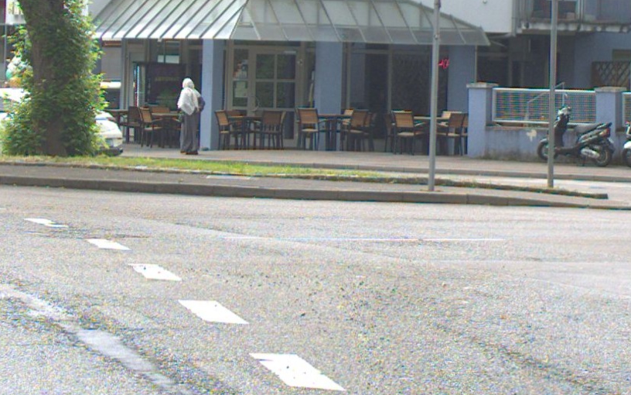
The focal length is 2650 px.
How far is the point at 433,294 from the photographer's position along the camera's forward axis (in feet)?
59.7

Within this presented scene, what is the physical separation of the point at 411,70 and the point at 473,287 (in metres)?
41.6

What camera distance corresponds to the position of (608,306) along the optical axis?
17947 millimetres

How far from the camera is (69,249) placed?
2131 centimetres

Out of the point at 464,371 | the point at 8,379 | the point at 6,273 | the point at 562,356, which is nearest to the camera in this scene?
the point at 8,379

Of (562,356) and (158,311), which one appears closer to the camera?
(562,356)

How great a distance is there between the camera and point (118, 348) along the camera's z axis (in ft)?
45.8

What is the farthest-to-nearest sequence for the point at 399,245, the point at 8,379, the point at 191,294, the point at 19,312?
1. the point at 399,245
2. the point at 191,294
3. the point at 19,312
4. the point at 8,379

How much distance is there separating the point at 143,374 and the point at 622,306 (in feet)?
19.1

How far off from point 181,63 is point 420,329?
47.7 meters

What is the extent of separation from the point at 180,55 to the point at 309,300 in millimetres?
49951

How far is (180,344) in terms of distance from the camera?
14184mm

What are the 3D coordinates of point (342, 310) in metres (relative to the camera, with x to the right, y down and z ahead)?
(0.17, 0.70, 16.71)

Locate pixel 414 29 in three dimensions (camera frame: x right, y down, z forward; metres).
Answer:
(2.25, -3.77, 60.12)

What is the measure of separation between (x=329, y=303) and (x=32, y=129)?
22232 millimetres

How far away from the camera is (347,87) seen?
57336 millimetres

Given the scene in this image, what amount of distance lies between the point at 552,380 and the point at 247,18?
44.4 metres

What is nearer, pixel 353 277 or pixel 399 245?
pixel 353 277

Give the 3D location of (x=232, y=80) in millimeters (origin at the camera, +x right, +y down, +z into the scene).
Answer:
(-1821, -2552, 58101)

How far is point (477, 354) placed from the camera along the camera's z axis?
566 inches

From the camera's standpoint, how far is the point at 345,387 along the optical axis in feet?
41.0

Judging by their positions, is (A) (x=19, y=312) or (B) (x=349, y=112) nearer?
(A) (x=19, y=312)

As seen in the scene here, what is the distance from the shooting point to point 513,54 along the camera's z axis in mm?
61546
